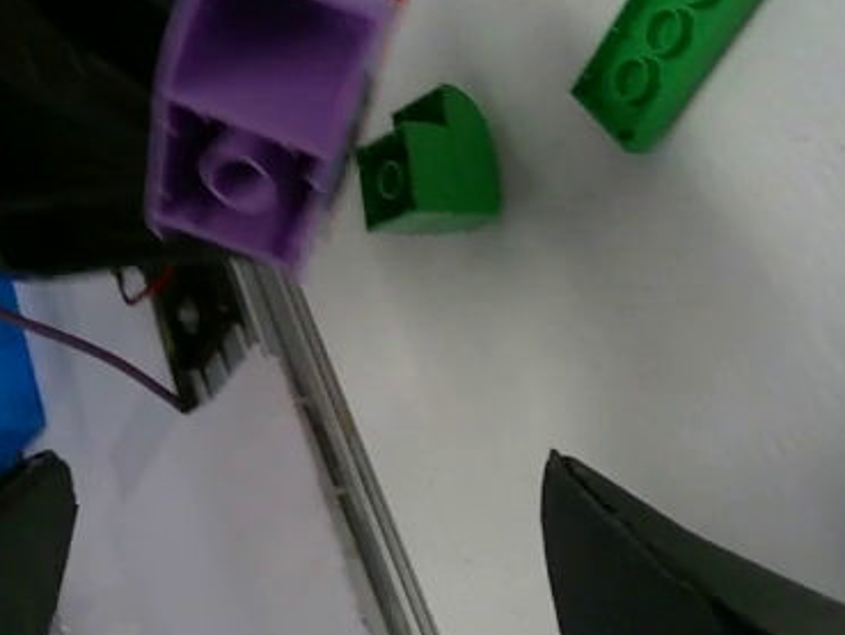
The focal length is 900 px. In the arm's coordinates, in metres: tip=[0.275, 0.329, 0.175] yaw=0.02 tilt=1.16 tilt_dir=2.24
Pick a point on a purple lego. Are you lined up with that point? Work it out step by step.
Purple lego: at (271, 46)
Where the gripper would land if it went straight down: (804, 413)
Gap right in the picture ≈ -0.010 m
Gap up in the picture ≈ 0.071 m
Picture right, in the arm's axes = (cos(yaw), sin(yaw)) = (cos(0.02), sin(0.02)) = (1.000, 0.020)
Picture up, in the arm's axes = (-sin(yaw), cos(yaw)) = (-0.020, 1.000)
Move = gap right × picture right + gap up × picture up = -0.010 × (1.000, 0.020) + 0.071 × (-0.020, 1.000) = (-0.011, 0.071) m
New position = tip + move = (0.275, 0.329) + (-0.011, 0.071) = (0.264, 0.400) m
Distance to move = √((-0.011)² + 0.071²) = 0.072 m
Lined up (within 0.02 m)? 0.072 ≥ 0.02, so no
